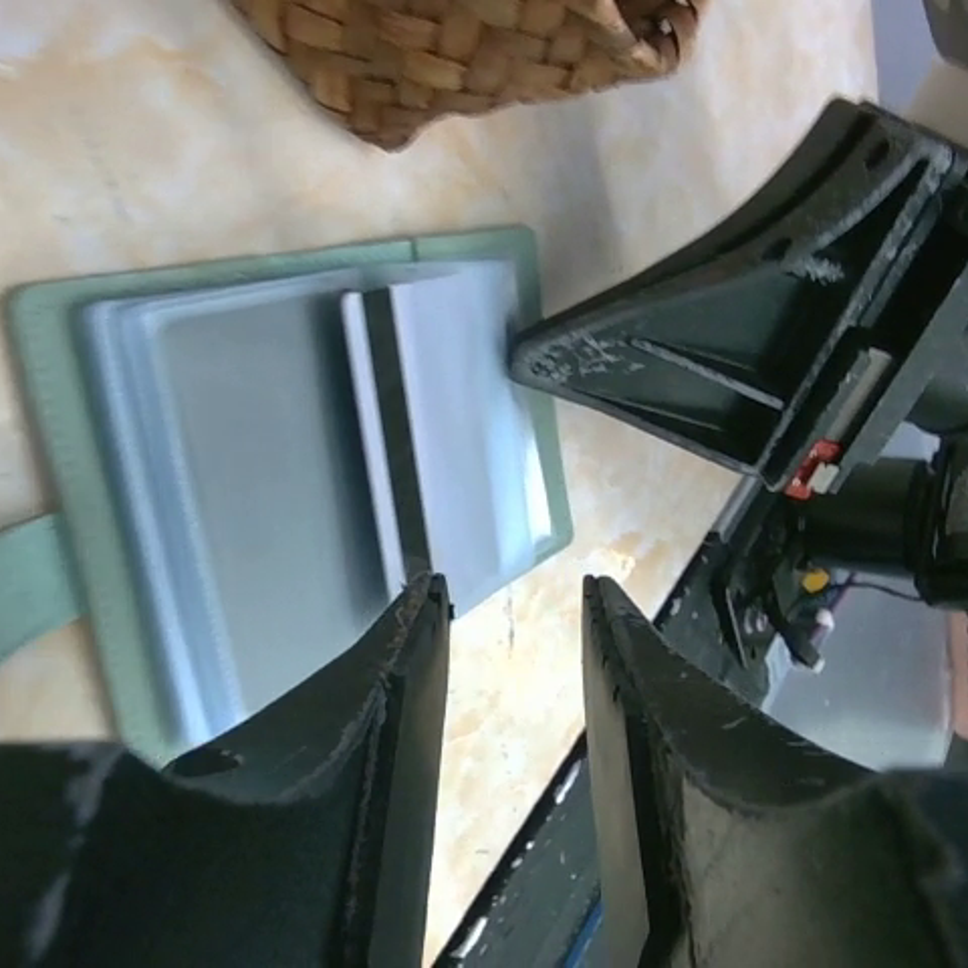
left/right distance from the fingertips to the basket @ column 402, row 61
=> That's 2.3 cm left.
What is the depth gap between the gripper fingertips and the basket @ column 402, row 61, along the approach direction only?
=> Looks like 9.8 cm.
